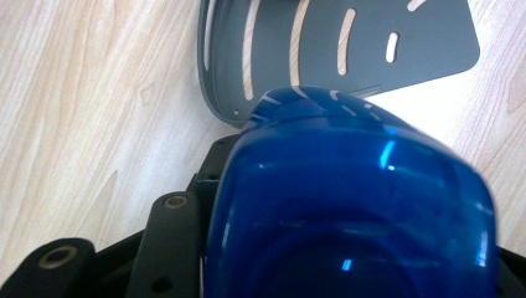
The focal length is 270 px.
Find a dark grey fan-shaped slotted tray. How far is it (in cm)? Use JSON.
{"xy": [310, 42], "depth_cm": 22.7}
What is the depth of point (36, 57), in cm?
24.2
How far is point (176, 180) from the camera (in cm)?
23.7
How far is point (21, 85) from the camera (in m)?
0.244
